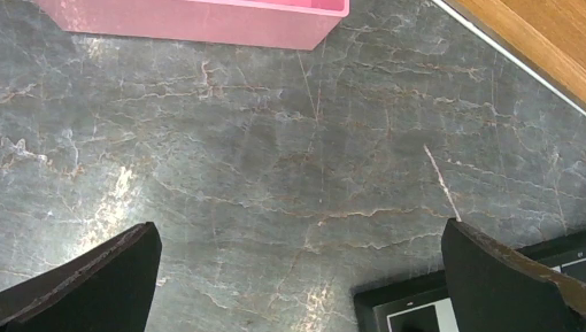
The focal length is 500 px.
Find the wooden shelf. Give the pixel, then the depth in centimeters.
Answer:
(548, 24), 33.5 centimeters

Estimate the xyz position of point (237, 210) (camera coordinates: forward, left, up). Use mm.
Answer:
(304, 34, -27)

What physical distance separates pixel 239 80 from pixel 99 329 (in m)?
0.219

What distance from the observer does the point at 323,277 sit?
0.313 metres

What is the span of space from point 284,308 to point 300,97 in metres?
0.132

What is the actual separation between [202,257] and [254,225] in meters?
0.036

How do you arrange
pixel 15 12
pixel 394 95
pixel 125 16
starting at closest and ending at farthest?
1. pixel 125 16
2. pixel 15 12
3. pixel 394 95

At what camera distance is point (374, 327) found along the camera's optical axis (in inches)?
11.92

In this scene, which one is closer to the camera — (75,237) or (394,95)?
(75,237)

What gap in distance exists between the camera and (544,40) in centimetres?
33.5

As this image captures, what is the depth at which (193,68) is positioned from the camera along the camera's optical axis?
30.1 centimetres

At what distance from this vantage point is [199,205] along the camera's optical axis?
29.9 centimetres

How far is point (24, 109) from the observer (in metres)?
0.282

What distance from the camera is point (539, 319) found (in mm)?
87

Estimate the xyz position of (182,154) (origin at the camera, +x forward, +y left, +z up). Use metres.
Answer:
(0.298, 0.066, 0.007)

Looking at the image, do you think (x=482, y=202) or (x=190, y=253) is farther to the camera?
(x=482, y=202)

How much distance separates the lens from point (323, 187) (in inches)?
12.37

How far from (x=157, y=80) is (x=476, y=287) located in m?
0.231
